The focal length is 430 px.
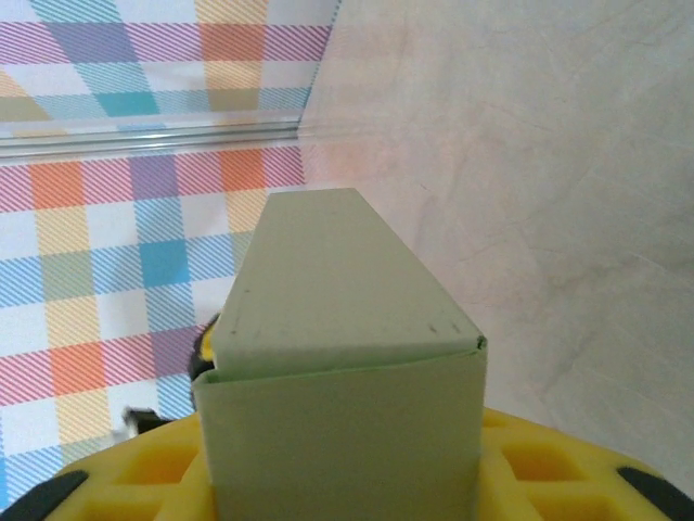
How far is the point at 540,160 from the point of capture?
21.9 cm

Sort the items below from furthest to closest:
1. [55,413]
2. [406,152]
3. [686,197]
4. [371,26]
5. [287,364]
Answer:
[55,413] → [371,26] → [406,152] → [686,197] → [287,364]

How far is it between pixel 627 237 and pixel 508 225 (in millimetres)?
79

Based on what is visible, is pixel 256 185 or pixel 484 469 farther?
pixel 256 185

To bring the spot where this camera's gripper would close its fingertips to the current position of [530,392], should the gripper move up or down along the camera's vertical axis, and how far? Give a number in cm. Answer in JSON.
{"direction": "down", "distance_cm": 4.3}

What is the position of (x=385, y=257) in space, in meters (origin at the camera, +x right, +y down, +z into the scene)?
(0.010, -0.001, 0.095)

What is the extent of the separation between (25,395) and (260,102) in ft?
2.23

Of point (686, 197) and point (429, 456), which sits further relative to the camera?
point (686, 197)

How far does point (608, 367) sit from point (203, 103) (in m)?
0.75

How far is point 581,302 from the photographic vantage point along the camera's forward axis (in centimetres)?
20.5

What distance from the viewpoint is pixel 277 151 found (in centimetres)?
91.2

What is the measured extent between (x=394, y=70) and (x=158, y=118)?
1.888 feet

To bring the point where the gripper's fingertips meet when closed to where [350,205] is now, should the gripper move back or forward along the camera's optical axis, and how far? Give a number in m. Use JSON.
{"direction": "forward", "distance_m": 0.051}

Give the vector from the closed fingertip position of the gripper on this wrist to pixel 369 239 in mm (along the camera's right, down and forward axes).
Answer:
(5, -41, 15)

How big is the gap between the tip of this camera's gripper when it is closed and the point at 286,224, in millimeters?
58

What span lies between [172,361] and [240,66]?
55.2 cm

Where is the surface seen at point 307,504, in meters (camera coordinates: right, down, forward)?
(-0.006, 0.039, 0.068)

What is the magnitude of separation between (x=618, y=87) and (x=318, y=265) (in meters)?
0.16

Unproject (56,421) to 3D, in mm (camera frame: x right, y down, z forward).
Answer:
(-520, 291, 769)

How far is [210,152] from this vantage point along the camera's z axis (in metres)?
0.88

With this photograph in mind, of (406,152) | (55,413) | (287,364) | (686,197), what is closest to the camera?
(287,364)

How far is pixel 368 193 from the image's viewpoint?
1.616 feet

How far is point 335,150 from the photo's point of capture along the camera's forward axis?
0.60m

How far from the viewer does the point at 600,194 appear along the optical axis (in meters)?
0.19

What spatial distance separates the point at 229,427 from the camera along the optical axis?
0.203 ft

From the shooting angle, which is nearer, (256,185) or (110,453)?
(110,453)

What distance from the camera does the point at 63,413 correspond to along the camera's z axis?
0.77m
